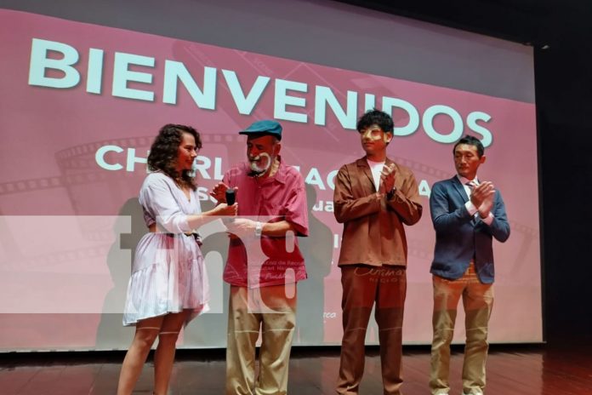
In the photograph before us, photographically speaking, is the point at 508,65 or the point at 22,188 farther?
the point at 508,65

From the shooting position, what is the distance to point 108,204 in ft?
10.5

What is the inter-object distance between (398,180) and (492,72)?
2675mm

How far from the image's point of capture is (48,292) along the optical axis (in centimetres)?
304

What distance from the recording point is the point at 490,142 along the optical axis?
424 centimetres

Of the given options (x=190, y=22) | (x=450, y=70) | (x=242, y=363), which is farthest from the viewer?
(x=450, y=70)

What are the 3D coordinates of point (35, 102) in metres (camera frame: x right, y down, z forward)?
(-1.77, -0.64, 3.12)

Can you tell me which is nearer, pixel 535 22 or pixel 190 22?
pixel 190 22

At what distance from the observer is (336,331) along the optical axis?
143 inches

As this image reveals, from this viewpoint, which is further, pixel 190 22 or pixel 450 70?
pixel 450 70

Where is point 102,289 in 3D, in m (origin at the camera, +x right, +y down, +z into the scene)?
(-1.33, 0.63, 3.14)

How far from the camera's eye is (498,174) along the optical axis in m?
4.23

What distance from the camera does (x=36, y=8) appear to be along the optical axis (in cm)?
322

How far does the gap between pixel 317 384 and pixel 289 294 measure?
100cm

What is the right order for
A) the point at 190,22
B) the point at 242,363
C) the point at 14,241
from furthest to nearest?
the point at 190,22, the point at 14,241, the point at 242,363

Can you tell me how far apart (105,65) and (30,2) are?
67 centimetres

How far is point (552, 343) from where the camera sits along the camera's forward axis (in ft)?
14.5

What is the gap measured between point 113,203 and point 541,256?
3.79m

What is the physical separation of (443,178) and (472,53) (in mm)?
1293

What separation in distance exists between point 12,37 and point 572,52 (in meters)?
5.34

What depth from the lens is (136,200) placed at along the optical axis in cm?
328

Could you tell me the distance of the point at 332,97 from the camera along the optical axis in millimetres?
3807

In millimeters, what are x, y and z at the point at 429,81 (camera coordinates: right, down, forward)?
(1218, -1056, 4168)
